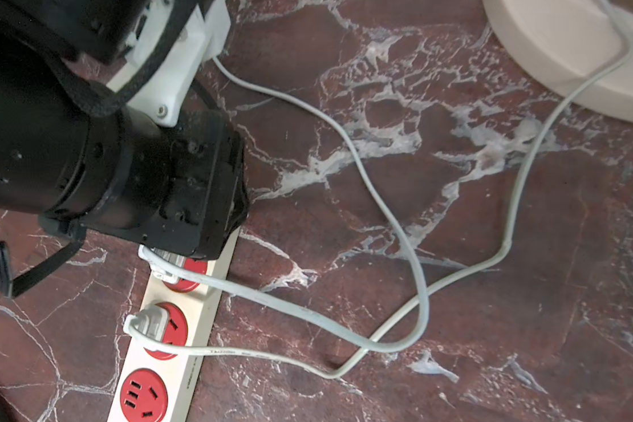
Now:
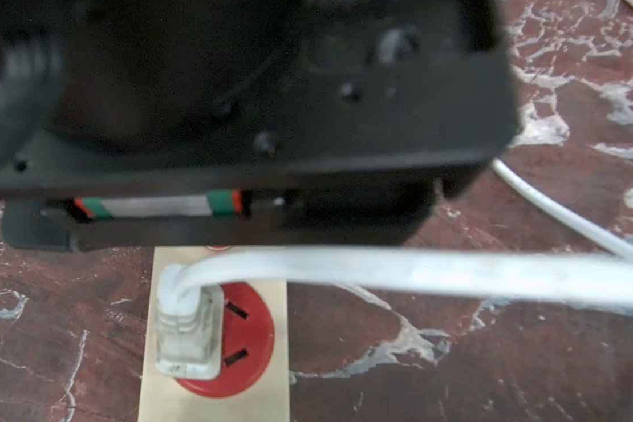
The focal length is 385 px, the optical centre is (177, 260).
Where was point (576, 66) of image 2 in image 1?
[442, 91]
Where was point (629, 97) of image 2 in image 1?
[471, 115]
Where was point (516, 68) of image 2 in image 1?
[400, 95]
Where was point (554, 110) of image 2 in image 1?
[416, 128]
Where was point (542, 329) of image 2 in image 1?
[368, 270]
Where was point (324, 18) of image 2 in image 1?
[175, 184]
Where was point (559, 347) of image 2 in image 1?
[375, 279]
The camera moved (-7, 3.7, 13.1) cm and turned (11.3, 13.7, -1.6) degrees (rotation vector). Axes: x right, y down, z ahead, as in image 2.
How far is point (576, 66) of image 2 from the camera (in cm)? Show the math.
Same point in image 1: (442, 91)
Lens distortion: small, but non-square pixels can throw off triangulation
Depth by eye: about 17.3 cm
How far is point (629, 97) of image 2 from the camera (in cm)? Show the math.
Same point in image 1: (471, 115)
Lens distortion: small, but non-square pixels can throw off triangulation
Depth by eye: about 16.5 cm
